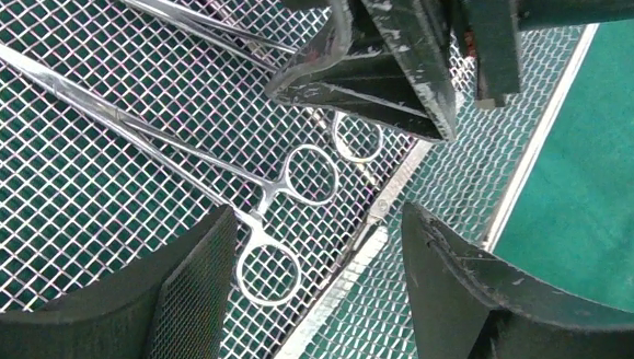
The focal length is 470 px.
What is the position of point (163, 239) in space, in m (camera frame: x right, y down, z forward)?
(-0.061, 0.023, 0.190)

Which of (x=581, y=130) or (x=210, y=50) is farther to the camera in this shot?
(x=581, y=130)

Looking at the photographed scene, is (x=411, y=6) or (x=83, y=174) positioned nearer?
(x=411, y=6)

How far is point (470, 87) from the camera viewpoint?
0.963ft

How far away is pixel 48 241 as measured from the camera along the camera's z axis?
0.553 ft

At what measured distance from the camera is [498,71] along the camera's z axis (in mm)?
139

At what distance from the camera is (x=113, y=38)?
0.186 m

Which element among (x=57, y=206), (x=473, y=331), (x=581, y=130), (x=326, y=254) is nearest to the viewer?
(x=473, y=331)

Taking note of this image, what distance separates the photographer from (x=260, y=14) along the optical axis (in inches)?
8.80

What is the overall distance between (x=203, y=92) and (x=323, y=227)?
0.277 feet

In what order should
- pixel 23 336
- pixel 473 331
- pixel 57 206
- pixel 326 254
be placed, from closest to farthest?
pixel 23 336, pixel 473 331, pixel 57 206, pixel 326 254

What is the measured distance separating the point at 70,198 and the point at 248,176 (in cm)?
7.0

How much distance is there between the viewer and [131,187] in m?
0.186

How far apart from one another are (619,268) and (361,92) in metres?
0.313

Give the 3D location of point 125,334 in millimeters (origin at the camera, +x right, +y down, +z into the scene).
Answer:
(-26, 21, 64)

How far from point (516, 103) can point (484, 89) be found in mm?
115

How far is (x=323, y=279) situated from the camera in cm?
22.6

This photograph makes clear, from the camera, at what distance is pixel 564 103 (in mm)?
359

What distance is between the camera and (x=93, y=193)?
0.179 m

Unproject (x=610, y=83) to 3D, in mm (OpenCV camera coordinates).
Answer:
(254, -83, 401)

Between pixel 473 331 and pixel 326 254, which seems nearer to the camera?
pixel 473 331

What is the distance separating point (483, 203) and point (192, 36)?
0.494ft

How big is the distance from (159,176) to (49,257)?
4.9cm
